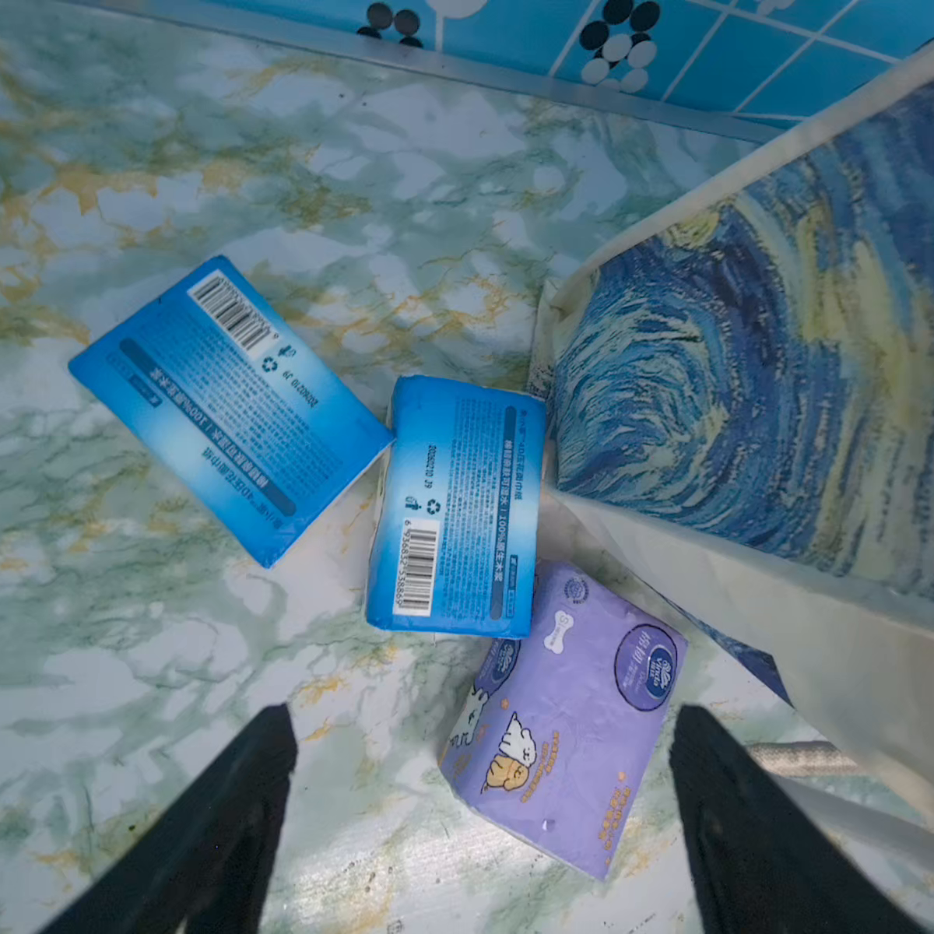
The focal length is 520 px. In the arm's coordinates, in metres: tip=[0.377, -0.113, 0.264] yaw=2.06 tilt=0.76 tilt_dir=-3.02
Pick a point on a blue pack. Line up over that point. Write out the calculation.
Blue pack: pixel (201, 371)
Spot straight below the gripper: (342, 618)
Offset right in the image ≈ -0.081 m
Offset up in the image ≈ 0.118 m
Image right, in the arm's axes = (cos(yaw), sin(yaw)) = (cos(2.06), sin(2.06)) = (-0.470, 0.883)
Image up, in the arm's axes = (-sin(yaw), cos(yaw)) = (-0.883, -0.470)
Move = offset right × image right + offset up × image up = -0.081 × (-0.470, 0.883) + 0.118 × (-0.883, -0.470) = (-0.066, -0.127) m
New position = tip + move = (0.377, -0.113) + (-0.066, -0.127) = (0.311, -0.240) m
Length of the move = √((-0.066)² + (-0.127)²) = 0.143 m
Lined up already (within 0.02 m)? 0.143 ≥ 0.02, so no
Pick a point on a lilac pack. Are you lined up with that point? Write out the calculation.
Lilac pack: pixel (549, 747)
Spot straight below the gripper: (342, 618)
Offset right in the image ≈ 0.112 m
Offset up in the image ≈ -0.064 m
Image right, in the arm's axes = (cos(yaw), sin(yaw)) = (cos(2.06), sin(2.06)) = (-0.470, 0.883)
Image up, in the arm's axes = (-sin(yaw), cos(yaw)) = (-0.883, -0.470)
Move = offset right × image right + offset up × image up = 0.112 × (-0.470, 0.883) + (-0.064) × (-0.883, -0.470) = (0.004, 0.129) m
New position = tip + move = (0.377, -0.113) + (0.004, 0.129) = (0.381, 0.016) m
Length of the move = √(0.004² + 0.129²) = 0.129 m
Lined up (within 0.02 m)? 0.129 ≥ 0.02, so no
